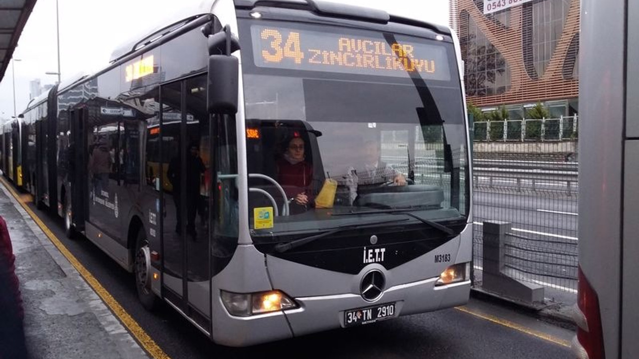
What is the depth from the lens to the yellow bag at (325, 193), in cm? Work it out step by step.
Opposite edges: (328, 178), (323, 208)
Physical size parallel to the image plane ≈ 25.0 cm
Size in pixels = √((328 - 323)² + (208 - 178)²) = 30 px
Focal length ≈ 580 px
Depth = focal length · physical size / size in pixels = 580 · 25.0 / 30 = 483.3 cm
